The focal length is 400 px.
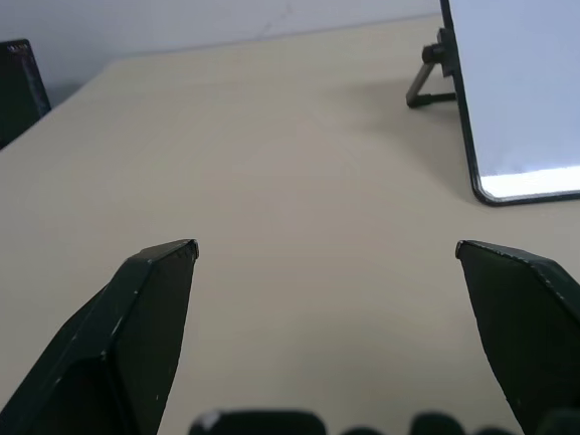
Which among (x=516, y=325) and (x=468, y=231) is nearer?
(x=516, y=325)

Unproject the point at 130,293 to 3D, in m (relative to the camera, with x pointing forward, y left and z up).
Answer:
(0.067, 0.027, -0.013)

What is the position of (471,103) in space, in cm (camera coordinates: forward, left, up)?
(25.0, -11.6, 7.3)

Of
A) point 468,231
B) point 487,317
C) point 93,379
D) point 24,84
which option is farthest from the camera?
point 24,84

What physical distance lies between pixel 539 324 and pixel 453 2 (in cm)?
26.0

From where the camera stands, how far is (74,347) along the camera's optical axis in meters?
0.06

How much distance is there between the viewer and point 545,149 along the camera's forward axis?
0.779 feet

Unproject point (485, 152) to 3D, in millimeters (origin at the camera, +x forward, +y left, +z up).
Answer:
(243, -121, 41)

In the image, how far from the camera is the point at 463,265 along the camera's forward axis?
101mm

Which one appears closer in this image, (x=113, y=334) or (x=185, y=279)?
(x=113, y=334)

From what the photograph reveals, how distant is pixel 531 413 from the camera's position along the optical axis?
72 mm

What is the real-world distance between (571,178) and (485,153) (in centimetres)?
5.1

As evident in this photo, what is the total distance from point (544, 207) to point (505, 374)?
0.619ft

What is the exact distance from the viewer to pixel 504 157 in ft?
0.79

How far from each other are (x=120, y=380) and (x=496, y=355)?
73 mm

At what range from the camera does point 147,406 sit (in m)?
0.07

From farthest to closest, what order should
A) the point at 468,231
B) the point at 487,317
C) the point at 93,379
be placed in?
the point at 468,231, the point at 487,317, the point at 93,379

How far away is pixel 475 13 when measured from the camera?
26.0cm

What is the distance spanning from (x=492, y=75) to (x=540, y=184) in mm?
77

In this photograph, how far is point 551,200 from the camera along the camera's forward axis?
231 millimetres

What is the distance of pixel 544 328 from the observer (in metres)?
0.07

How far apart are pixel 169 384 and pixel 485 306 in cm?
7.1
